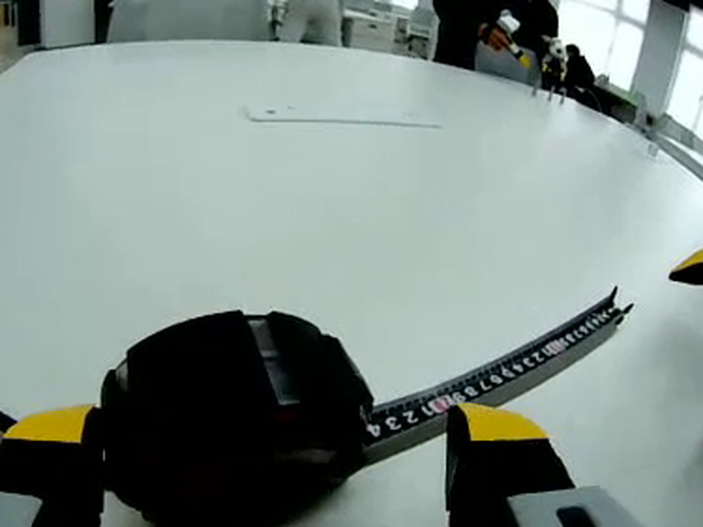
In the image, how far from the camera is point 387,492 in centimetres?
15.3

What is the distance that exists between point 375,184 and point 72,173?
0.282 meters

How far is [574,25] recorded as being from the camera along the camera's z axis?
4.334 m

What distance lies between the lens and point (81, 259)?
20.9 cm

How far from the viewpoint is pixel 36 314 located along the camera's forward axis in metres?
0.168

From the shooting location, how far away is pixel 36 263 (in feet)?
0.637

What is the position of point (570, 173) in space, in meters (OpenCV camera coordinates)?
(0.368, -0.137, 0.573)

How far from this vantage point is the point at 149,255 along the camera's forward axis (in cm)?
23.0

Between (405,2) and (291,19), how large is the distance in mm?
4298

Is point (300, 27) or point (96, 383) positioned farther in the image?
point (300, 27)

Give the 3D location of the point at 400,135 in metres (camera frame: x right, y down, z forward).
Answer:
(0.067, -0.165, 0.499)

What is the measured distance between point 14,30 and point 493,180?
5360 mm

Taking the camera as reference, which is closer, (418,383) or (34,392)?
(34,392)

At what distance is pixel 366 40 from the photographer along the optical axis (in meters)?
3.027

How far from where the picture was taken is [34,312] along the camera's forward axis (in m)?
0.169

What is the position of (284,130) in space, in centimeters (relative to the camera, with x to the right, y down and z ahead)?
(-7.6, -15.3, 43.4)

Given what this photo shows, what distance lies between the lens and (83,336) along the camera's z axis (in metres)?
0.171

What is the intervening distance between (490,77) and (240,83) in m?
1.028

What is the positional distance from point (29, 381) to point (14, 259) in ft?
0.335

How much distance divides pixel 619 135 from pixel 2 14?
5.973m

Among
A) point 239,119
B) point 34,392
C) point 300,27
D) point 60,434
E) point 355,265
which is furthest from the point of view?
point 300,27

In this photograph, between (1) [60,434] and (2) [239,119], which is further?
(2) [239,119]

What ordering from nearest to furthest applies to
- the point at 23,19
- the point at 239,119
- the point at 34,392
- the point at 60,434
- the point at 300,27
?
the point at 60,434 → the point at 34,392 → the point at 239,119 → the point at 300,27 → the point at 23,19
